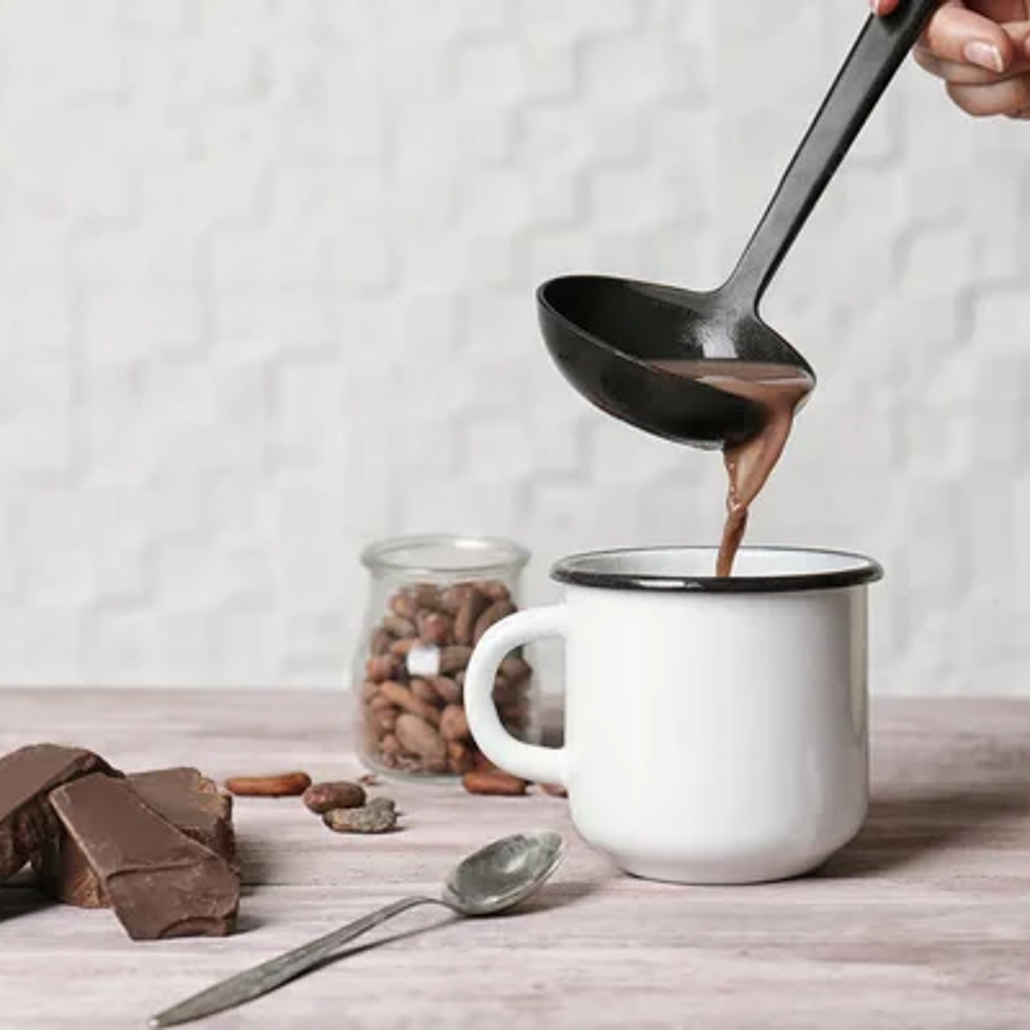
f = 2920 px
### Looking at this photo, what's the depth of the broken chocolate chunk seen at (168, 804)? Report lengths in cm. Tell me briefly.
Close to 80.8 centimetres.

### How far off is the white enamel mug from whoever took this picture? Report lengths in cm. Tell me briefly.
Roughly 79.2 centimetres from the viewpoint.

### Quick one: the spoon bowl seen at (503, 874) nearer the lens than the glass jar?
yes

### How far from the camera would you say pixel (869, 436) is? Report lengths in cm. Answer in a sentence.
The depth is 107.7 centimetres.

